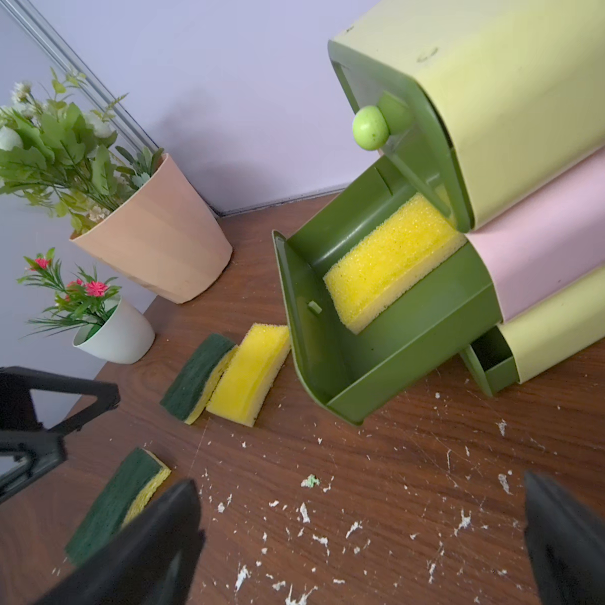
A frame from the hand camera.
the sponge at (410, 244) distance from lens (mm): 290
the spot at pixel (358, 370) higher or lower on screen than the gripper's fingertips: higher
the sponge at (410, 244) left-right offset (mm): right 56
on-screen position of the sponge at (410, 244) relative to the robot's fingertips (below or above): above
